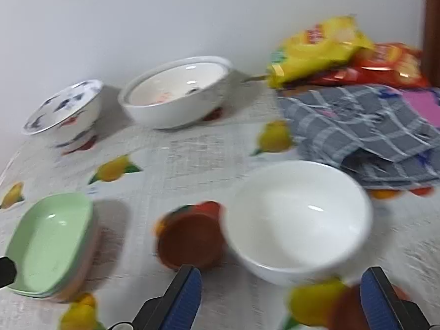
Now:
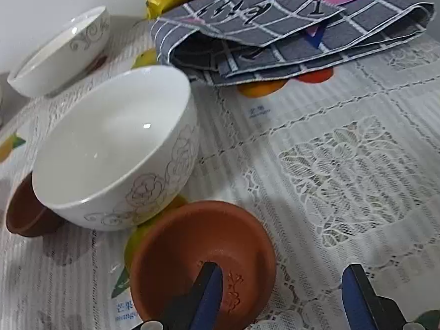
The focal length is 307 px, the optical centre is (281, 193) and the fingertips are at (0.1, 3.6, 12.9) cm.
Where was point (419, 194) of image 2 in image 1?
out of view
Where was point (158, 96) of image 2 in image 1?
[328, 190]
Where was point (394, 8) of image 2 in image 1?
out of view
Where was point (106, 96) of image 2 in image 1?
[280, 175]
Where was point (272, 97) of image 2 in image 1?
[392, 202]
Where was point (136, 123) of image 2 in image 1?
[304, 203]
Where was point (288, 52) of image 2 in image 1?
[406, 168]
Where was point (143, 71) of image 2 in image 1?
[315, 166]
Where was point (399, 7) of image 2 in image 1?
out of view
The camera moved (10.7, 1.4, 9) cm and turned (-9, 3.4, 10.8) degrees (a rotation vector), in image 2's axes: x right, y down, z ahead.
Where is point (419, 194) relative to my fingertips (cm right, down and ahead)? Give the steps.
Same point in image 1: out of view, so can't triangulate
Depth ≈ 16.9 cm
Right of the camera ≈ 8.2 cm
Down from the camera ≈ 0.1 cm
Offset = (right, down, depth) - fingertips = (8.2, 0.1, 16.9) - (0.1, 3.6, 12.9) = (8.1, -3.5, 4.0) cm
If I closed now, would that point be between the fingertips? no
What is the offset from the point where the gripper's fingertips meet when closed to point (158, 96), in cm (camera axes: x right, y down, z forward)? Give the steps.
Same point in image 1: (328, 190)
Lens distortion: too large to triangulate
Depth ≈ 19.6 cm
Right of the camera ≈ -8.7 cm
Down from the camera ≈ -6.9 cm
Offset = (right, down, depth) - fingertips = (-8.7, -6.9, 19.6) - (0.1, 3.6, 12.9) = (-8.8, -10.5, 6.7) cm
If I closed now, would that point be between the fingertips? no
